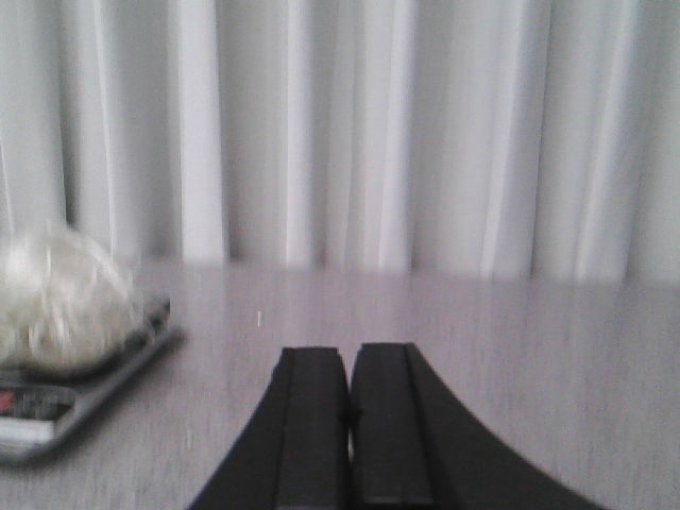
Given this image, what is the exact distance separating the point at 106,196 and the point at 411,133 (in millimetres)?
441

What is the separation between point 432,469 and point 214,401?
33.3cm

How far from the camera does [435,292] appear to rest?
2.097 feet

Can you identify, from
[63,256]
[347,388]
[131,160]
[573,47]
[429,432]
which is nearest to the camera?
[429,432]

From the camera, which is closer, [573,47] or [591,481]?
[591,481]

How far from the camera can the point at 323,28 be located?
26.72 inches

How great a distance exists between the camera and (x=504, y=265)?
719 millimetres

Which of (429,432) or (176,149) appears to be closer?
(429,432)

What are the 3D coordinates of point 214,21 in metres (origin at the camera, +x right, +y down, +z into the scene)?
(-0.158, -0.283, 0.676)

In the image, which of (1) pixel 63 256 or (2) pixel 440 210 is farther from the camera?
(2) pixel 440 210

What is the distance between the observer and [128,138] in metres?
0.73

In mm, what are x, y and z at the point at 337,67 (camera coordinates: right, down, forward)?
(1, -232, 696)

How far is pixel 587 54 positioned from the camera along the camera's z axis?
2.174ft

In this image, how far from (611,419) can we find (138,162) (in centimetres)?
64.7

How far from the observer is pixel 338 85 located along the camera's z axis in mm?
702

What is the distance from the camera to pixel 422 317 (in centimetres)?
55.4

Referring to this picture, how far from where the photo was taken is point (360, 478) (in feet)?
0.24

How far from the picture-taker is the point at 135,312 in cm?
42.4

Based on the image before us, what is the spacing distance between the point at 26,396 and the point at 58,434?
0.170 feet

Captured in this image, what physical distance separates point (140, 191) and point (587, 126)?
0.61 metres

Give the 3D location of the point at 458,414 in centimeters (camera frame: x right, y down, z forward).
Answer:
(1.9, 2.6, 8.0)

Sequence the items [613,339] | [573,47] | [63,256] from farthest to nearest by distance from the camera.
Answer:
[573,47] > [613,339] > [63,256]

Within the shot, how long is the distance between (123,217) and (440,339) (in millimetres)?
492
